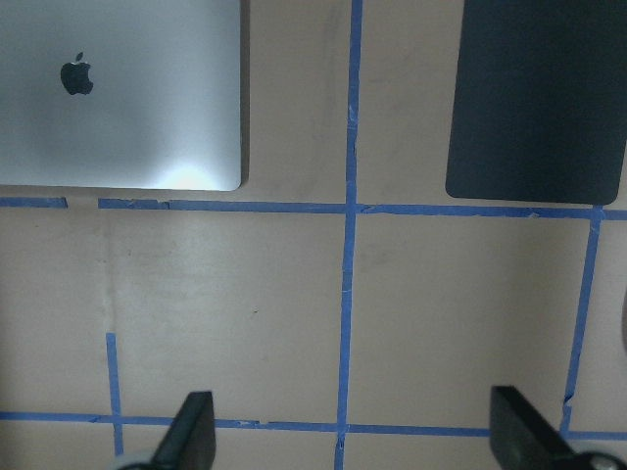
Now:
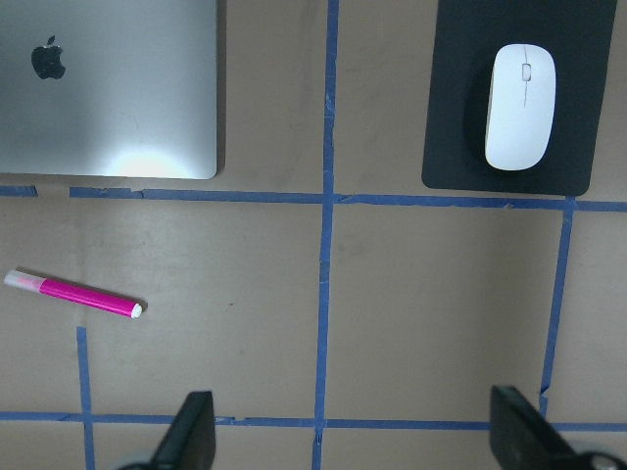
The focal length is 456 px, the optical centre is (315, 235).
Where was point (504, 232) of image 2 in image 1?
[528, 241]
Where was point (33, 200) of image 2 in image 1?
[64, 211]
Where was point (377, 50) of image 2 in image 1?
[400, 60]
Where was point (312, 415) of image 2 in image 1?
[334, 420]
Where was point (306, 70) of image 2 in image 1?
[328, 82]
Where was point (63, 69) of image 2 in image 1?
[91, 84]
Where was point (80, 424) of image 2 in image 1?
[110, 425]
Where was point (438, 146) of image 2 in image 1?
[461, 155]
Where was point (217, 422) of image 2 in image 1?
[241, 425]
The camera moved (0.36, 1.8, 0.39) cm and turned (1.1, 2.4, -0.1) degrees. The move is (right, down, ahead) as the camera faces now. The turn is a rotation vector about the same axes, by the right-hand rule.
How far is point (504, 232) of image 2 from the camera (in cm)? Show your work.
Match in image 1: (528, 241)
Lens distortion: small
With the camera's turn undone = (528, 241) rotated by (-1.1, -2.4, 0.1) degrees = (505, 250)
Shift in y = 250 - 232 = 18 px
Pixels from centre = 250 - 235 = 15 px
Depth = (focal length × move down - pixels from centre × move ahead) / shift = (456 × 1.8 - 15 × 0.39) / 18 = (820.8 - 5.85) / 18 = 814.95 / 18 = 45.3 cm
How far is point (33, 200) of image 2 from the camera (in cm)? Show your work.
Match in image 1: (64, 211)
Lens distortion: small
With the camera's turn undone = (64, 211) rotated by (-1.1, -2.4, 0.1) degrees = (39, 219)
Shift in y = 219 - 200 = 19 px
Pixels from centre = 219 - 235 = -16 px
Depth = (focal length × move down - pixels from centre × move ahead) / shift = (456 × 1.8 - (-16) × 0.39) / 19 = (820.8 - (-6.24)) / 19 = 827.04 / 19 = 43.5 cm
